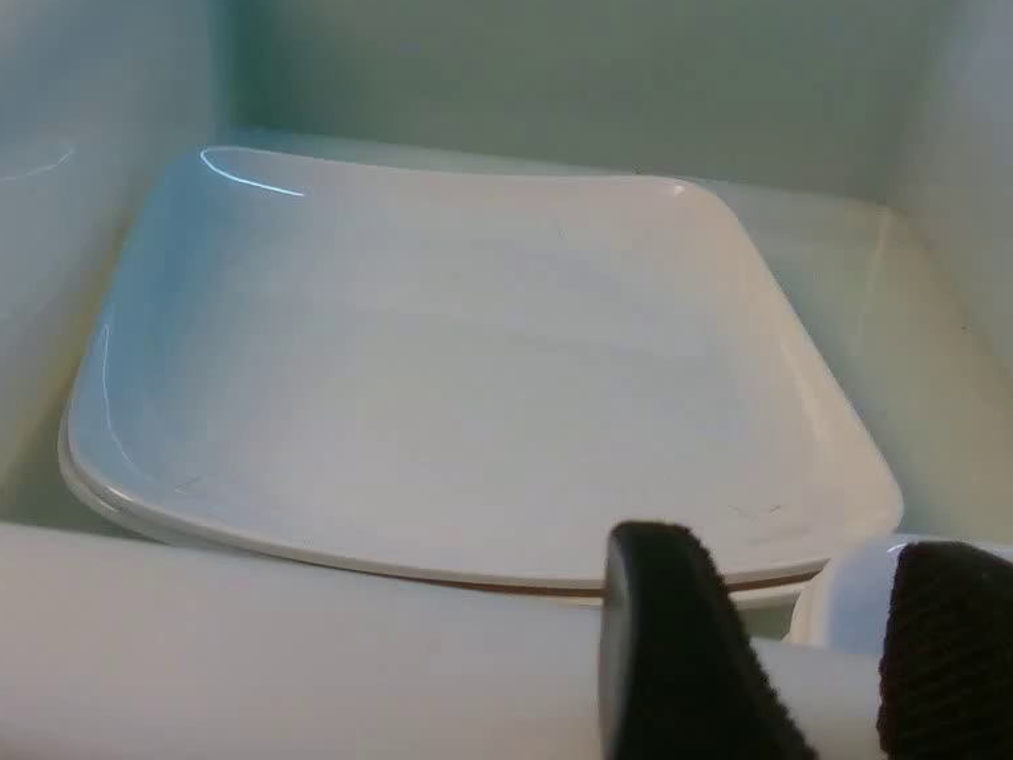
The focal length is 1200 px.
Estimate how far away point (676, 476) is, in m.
0.359
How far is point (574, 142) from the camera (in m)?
0.596
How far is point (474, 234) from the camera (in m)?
0.482
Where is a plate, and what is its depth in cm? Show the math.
Pixel: (429, 370)
Opposite edges: (90, 348), (846, 400)
Size in the image = sqrt((846 - 90)^2 + (400 - 348)^2) = 758 px
Real size: about 23.7 cm
Distance = focal length * real size / size in the image = 1200 * 23.7 / 758 = 37.5 cm
